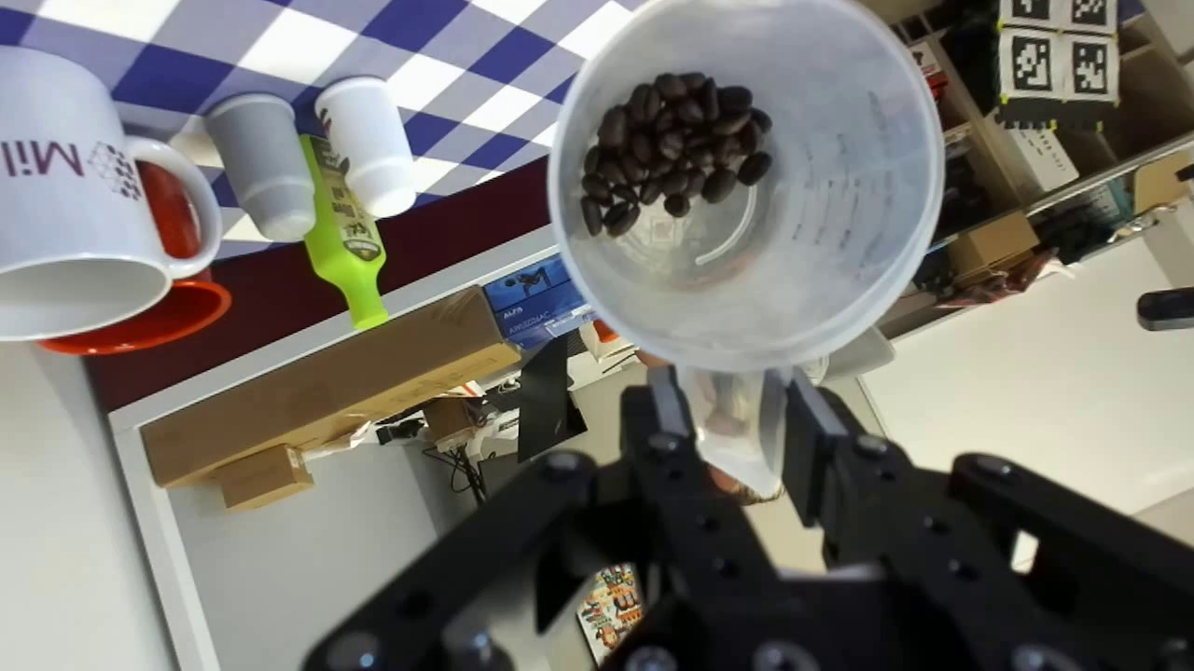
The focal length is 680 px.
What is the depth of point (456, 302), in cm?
77.5
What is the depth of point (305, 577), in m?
1.277
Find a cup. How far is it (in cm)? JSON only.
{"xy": [354, 105], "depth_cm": 35.6}
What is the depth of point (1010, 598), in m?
0.082
